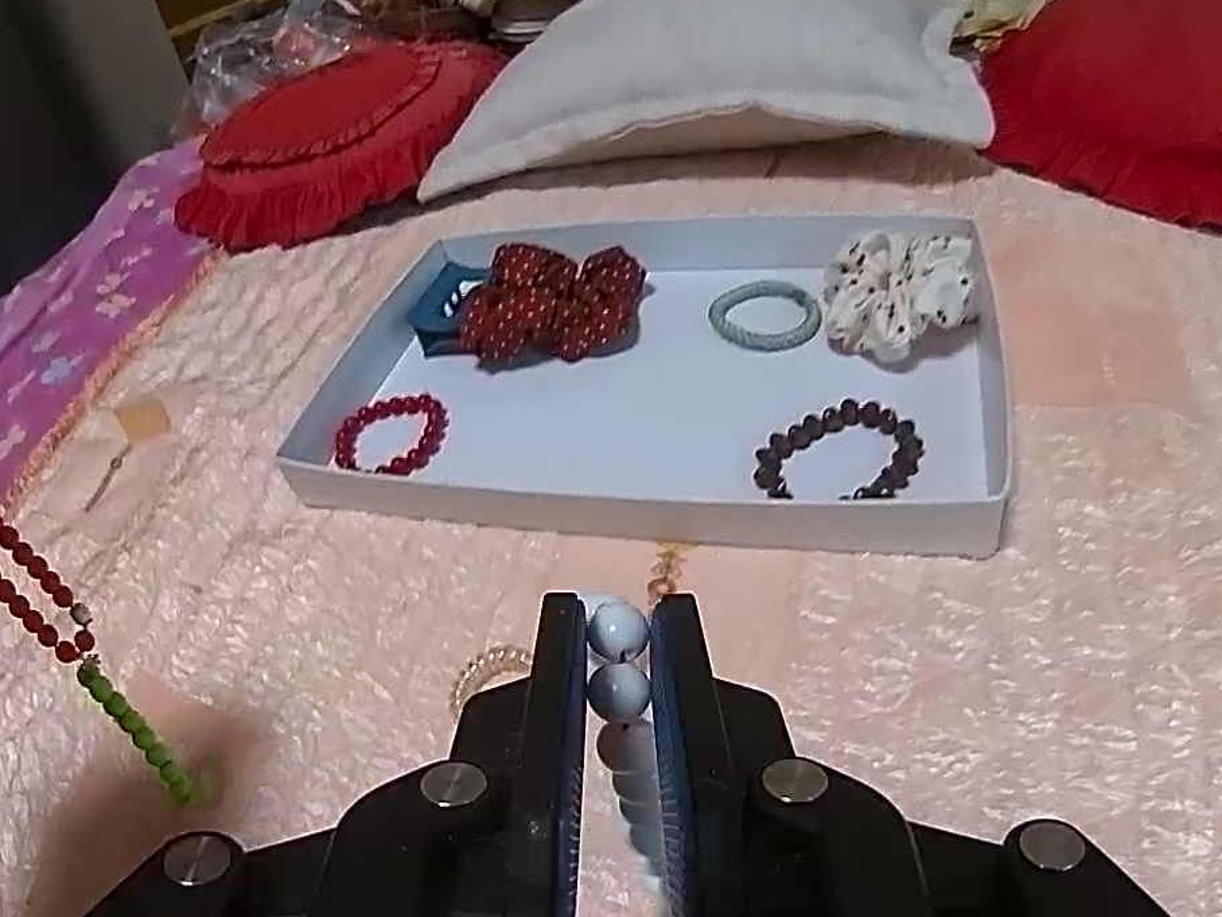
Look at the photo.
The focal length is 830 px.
- If the white scrunchie near 894,288 were knocked straight sideways toward the closer of the photo's left and right edges, which edge would it head for, left or right?
- right
- If someone who confuses left with right were asked to point at the object on the right here, which would they point at, the white scrunchie near 894,288 or the spotted scrunchie near 557,307?
- the spotted scrunchie
